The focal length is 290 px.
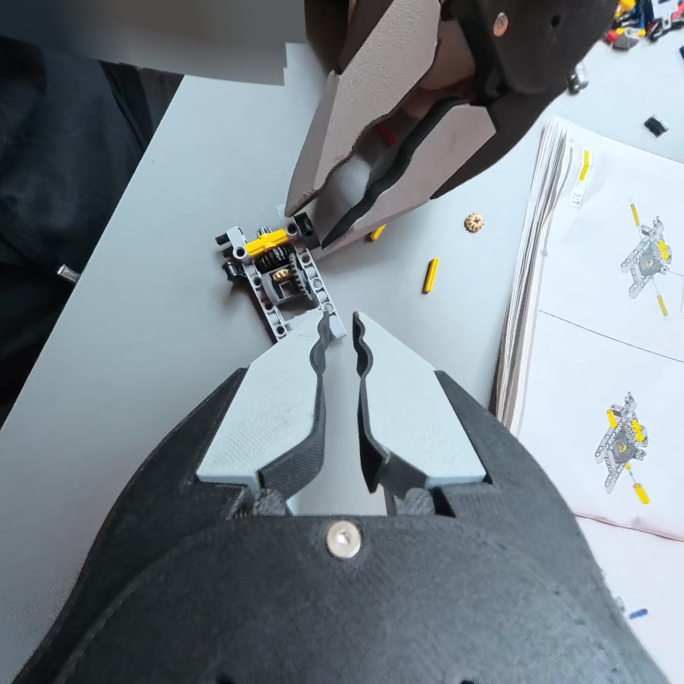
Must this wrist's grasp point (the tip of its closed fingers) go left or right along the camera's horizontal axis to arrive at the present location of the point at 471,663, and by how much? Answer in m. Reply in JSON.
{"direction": "right", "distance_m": 0.017}

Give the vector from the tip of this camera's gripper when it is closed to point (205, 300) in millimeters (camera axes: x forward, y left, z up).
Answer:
(27, 85, 12)

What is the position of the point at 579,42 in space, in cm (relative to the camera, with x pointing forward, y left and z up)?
(11.7, -9.7, 12.2)

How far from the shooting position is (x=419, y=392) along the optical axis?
87 millimetres

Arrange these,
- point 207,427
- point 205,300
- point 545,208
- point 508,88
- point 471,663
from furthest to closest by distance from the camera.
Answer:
point 545,208 > point 205,300 > point 508,88 > point 207,427 > point 471,663

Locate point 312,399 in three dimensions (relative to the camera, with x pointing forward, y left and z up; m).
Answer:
(0.084, 0.009, -0.017)

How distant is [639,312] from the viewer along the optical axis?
203mm

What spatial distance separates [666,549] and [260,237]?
329 mm

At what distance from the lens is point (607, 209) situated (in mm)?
206

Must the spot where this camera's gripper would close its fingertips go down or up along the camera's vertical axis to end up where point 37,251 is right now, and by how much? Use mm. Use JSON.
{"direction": "up", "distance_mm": 40}

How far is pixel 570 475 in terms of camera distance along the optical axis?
0.584ft

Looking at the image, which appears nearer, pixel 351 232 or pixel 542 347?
pixel 351 232

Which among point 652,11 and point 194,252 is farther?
point 652,11

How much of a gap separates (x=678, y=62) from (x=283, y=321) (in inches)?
14.51

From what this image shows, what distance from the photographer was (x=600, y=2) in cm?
11.1

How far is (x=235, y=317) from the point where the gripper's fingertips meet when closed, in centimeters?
7.2

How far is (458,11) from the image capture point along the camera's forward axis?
10.9 centimetres

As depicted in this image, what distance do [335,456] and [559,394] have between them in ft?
0.487

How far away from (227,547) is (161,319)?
0.538ft

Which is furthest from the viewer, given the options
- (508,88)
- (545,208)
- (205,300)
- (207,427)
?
(545,208)

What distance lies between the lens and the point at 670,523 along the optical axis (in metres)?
0.183

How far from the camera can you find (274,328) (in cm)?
17.6

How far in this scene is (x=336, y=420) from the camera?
182 mm

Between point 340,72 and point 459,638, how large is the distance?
16.7cm

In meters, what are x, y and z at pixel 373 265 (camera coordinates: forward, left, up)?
(0.192, -0.021, 0.051)

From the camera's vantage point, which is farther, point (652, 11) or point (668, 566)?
point (652, 11)

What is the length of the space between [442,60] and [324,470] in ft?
0.728
